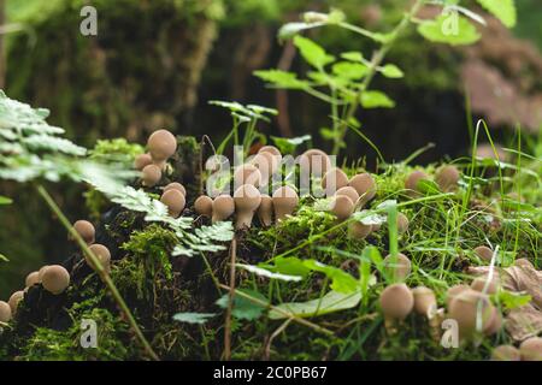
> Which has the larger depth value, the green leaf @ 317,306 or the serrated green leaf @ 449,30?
the serrated green leaf
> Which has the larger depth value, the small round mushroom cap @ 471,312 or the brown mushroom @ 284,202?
the brown mushroom
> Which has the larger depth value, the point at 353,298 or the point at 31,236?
the point at 31,236
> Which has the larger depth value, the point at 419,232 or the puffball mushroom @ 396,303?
the point at 419,232
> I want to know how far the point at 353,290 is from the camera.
67.0cm from the camera.
